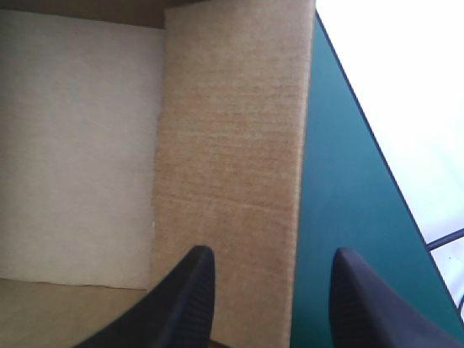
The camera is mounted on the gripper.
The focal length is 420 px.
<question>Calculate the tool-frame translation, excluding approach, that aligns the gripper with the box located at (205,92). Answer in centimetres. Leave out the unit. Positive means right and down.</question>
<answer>[-3.8, -2.9]</answer>
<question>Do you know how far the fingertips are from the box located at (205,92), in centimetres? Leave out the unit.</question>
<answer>14.3</answer>
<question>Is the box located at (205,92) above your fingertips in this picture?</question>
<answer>yes</answer>
